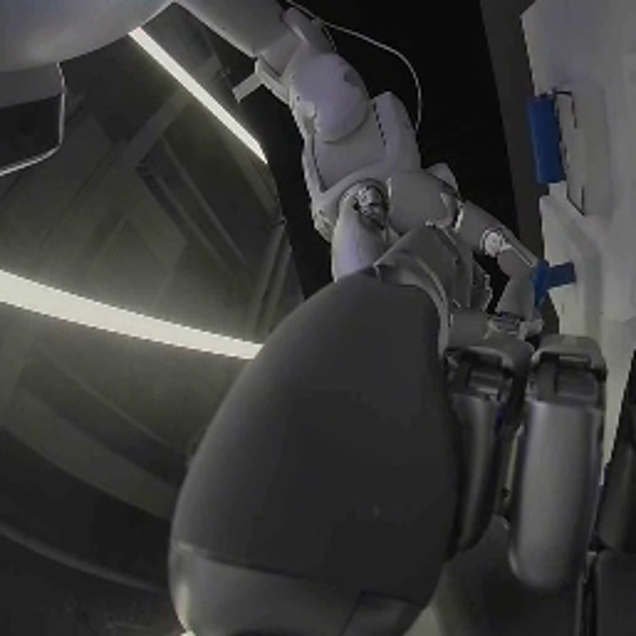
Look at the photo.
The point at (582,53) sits 13.3 centimetres from the camera.
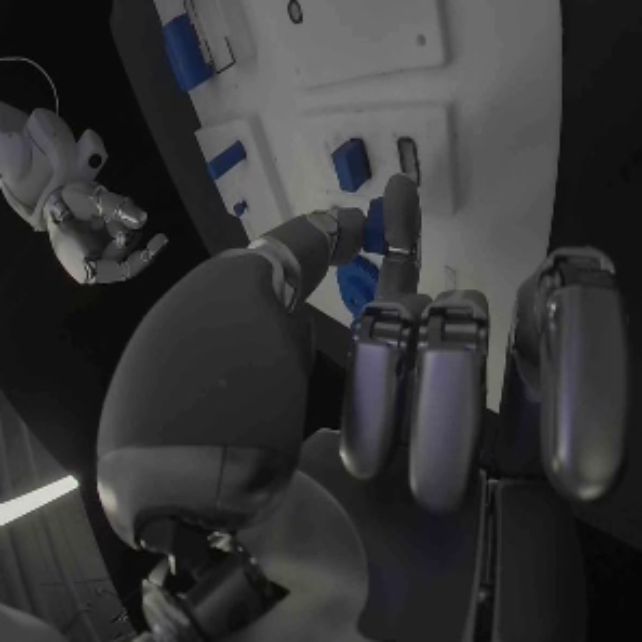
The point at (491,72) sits 9.2 centimetres from the camera.
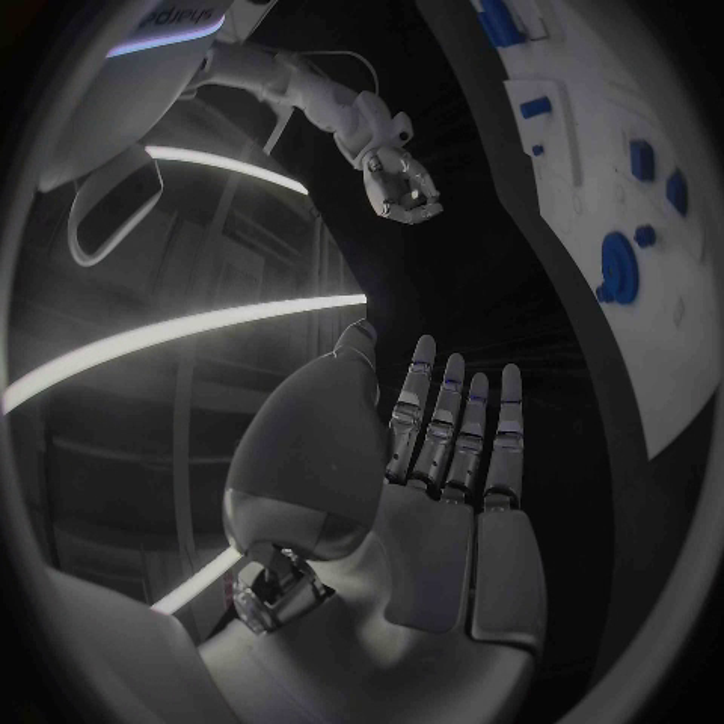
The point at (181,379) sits 149.3 centimetres from the camera.
